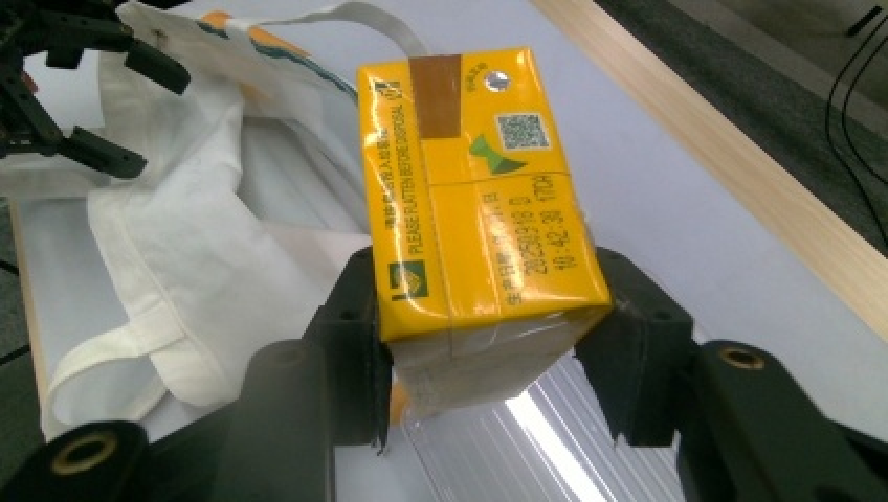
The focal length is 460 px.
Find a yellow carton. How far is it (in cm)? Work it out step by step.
Location: (491, 287)
Endpoints: (373, 242), (578, 210)
Size in the image = √((578 - 373)² + (242 - 210)²) = 207 px
Physical size ≈ 3.8 cm
Distance from the camera = focal length · physical size / size in the image = 460 · 3.8 / 207 = 8.4 cm
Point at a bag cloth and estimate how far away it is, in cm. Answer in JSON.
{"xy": [193, 235], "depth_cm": 27.0}
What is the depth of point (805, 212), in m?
0.372
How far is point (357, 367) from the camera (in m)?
0.075
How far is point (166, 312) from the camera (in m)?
0.281
